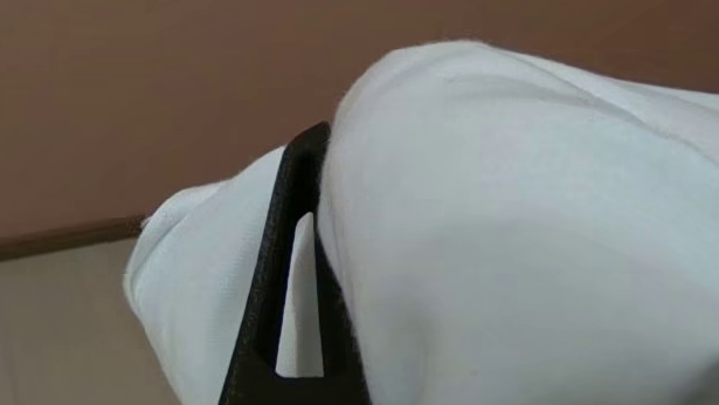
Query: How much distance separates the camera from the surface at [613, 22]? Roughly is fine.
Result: About 152 cm from the camera.
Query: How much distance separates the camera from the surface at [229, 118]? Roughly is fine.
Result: About 121 cm from the camera.
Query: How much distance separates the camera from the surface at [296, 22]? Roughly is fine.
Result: About 116 cm from the camera.
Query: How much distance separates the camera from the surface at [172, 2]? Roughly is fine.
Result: About 104 cm from the camera.
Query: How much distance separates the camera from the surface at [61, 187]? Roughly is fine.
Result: About 114 cm from the camera.
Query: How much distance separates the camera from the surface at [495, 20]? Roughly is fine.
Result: About 136 cm from the camera.
